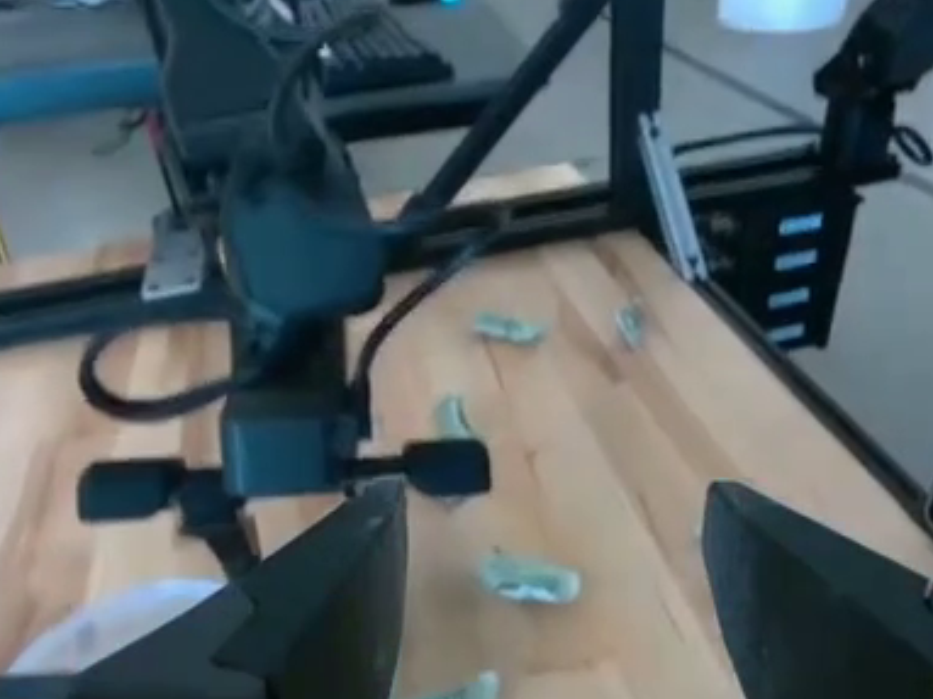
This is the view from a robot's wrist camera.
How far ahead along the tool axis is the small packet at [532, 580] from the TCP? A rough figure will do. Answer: 25 cm
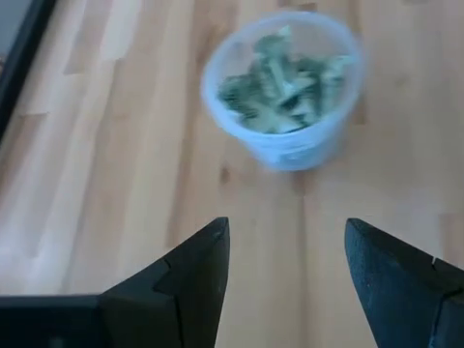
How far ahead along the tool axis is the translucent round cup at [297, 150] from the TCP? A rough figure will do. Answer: 10 cm
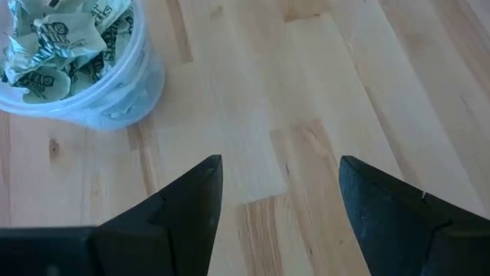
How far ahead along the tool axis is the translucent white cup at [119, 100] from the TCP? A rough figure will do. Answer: 8 cm
